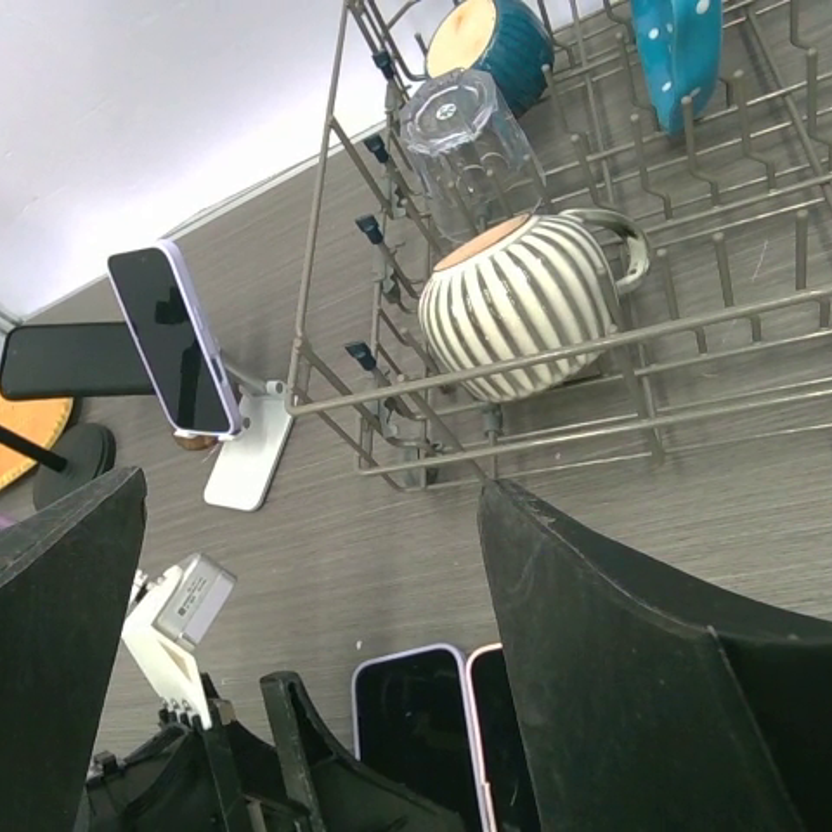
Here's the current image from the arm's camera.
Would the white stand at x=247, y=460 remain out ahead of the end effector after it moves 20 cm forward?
Yes

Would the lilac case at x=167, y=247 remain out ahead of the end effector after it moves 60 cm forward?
No

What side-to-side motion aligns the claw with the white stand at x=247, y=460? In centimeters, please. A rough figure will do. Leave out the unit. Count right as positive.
-6

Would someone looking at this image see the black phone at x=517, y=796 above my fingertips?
No

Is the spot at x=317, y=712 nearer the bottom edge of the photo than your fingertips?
Yes

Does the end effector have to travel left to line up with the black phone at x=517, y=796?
No

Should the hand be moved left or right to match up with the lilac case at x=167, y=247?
left

